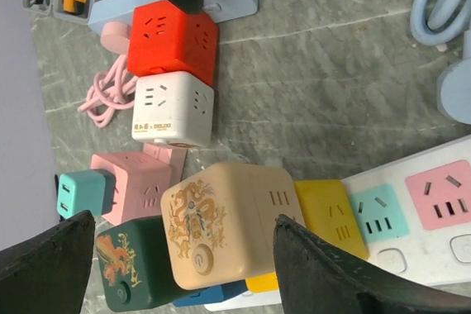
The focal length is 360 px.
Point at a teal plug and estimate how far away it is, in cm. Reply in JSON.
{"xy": [84, 195], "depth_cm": 31.9}
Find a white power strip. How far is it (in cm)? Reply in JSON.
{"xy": [444, 217], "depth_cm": 20.5}
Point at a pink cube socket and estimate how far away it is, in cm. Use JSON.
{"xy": [134, 180], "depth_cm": 33.9}
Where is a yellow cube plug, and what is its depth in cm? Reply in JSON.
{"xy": [332, 217], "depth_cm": 22.0}
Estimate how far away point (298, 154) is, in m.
0.301
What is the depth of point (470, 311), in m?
0.043
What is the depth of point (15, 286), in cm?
8.5
